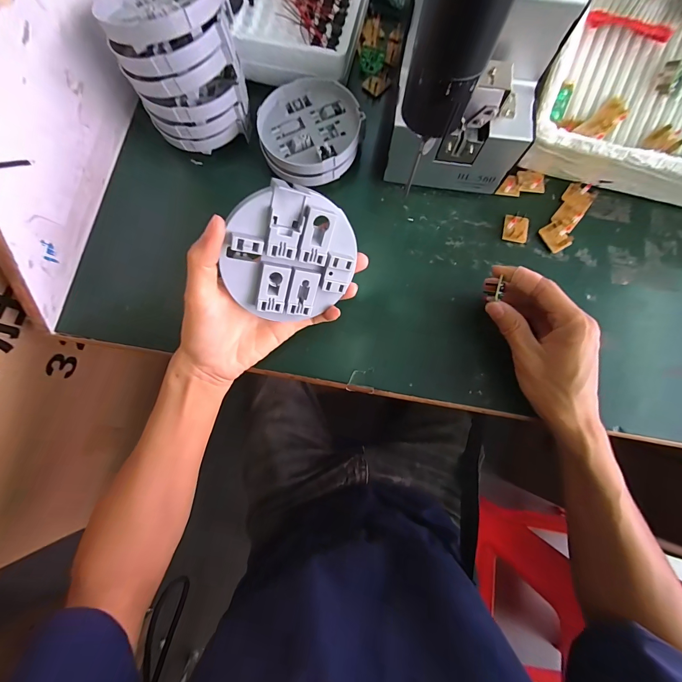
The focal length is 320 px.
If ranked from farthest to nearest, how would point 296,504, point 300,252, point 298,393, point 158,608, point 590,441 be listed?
point 298,393
point 296,504
point 158,608
point 590,441
point 300,252

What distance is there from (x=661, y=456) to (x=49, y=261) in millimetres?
1019

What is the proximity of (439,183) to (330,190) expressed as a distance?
119mm

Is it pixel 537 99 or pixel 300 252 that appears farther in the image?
pixel 537 99

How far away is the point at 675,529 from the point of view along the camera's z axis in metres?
0.618

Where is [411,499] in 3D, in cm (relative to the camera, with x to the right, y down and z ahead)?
(10.5, 23.5, 46.8)

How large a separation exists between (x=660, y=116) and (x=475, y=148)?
0.209 m

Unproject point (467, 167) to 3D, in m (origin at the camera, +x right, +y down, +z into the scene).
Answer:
(0.126, -0.173, 0.314)

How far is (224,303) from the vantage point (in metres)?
0.246

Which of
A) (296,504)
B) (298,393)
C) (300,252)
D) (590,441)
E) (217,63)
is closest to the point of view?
(300,252)

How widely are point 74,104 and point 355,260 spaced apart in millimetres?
307

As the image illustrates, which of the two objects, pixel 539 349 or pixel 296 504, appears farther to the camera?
pixel 296 504

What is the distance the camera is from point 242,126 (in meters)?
0.341

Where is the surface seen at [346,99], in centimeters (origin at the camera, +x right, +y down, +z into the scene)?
(0.6, -25.7, 33.6)

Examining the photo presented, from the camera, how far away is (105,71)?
0.320m

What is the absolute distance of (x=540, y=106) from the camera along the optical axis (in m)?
0.279

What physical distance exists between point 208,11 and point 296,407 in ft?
1.559

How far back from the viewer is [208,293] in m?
0.230

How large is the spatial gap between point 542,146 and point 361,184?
0.176m

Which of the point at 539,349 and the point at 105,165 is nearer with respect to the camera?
the point at 539,349

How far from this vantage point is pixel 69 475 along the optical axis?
456 mm

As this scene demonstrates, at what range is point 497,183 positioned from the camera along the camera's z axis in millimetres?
328

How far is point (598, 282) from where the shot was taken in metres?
0.332
